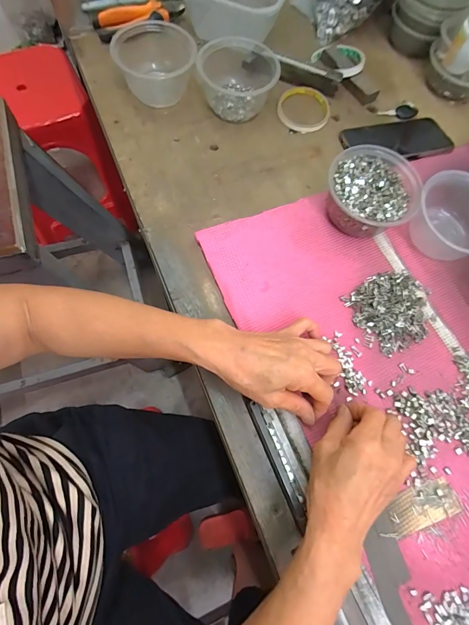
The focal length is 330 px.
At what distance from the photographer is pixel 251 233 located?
42.9 cm

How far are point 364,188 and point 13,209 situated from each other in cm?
47.9

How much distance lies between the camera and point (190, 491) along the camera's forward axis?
19.94 inches

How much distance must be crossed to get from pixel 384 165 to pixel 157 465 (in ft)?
1.738

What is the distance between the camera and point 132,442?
50.2 cm

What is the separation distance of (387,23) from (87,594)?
3.283 ft

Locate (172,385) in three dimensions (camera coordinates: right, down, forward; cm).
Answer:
(-19.8, 23.5, 104.7)

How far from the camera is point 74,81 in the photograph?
803 mm

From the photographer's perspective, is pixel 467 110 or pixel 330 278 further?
pixel 467 110

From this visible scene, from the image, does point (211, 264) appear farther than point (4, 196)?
No

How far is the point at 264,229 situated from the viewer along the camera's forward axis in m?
0.433

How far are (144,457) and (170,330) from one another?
28.2cm

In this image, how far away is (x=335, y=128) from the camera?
0.516 meters

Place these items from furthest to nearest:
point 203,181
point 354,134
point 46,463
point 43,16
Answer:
point 43,16 > point 354,134 > point 203,181 > point 46,463

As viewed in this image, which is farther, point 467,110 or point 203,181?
point 467,110

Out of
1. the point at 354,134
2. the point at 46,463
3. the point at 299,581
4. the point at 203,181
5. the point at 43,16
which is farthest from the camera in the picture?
the point at 43,16

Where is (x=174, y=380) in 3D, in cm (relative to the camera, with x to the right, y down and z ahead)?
(-19.1, 21.8, 105.4)

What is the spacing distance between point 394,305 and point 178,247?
27.9cm

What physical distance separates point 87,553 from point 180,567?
66.6cm

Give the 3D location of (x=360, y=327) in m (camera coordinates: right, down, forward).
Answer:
(0.152, 0.018, 0.395)

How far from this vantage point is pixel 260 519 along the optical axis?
33.0cm

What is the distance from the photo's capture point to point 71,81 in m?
0.806

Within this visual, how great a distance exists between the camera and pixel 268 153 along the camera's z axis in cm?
49.3
